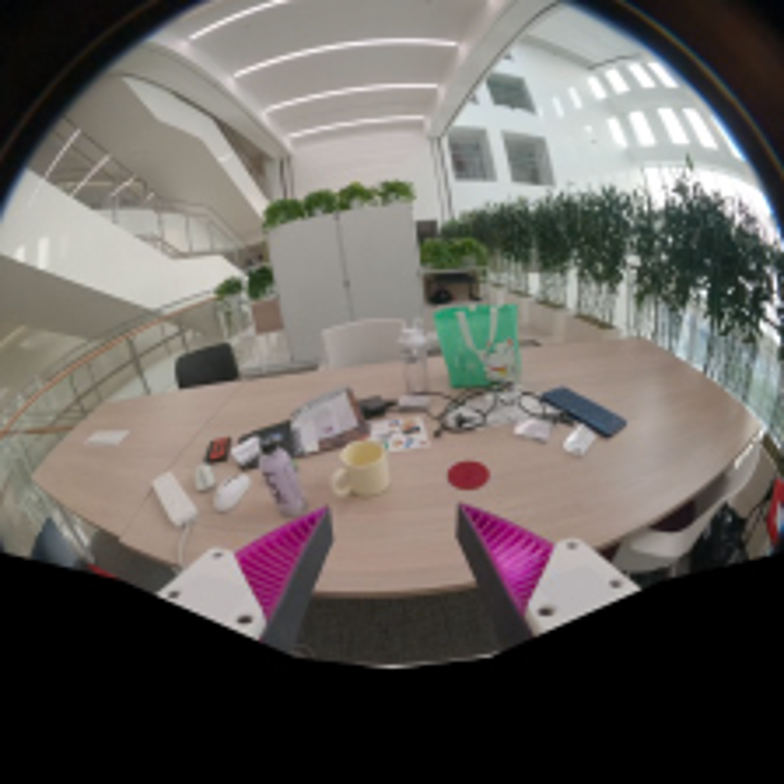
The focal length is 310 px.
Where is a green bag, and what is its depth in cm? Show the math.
Position in the image: (481, 348)
Endpoints: (442, 346), (516, 346)
Size in pixels = 516 - 442 = 74 px
Physical size ≈ 24.1 cm
Distance from the camera = focal length · physical size / size in pixels = 310 · 24.1 / 74 = 101.0 cm
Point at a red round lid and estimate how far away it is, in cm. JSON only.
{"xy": [467, 474], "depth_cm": 63.7}
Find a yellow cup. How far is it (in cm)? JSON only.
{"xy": [365, 467], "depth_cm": 58.1}
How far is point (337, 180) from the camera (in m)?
6.536
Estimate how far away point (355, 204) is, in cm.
281.9
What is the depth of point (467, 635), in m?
1.043
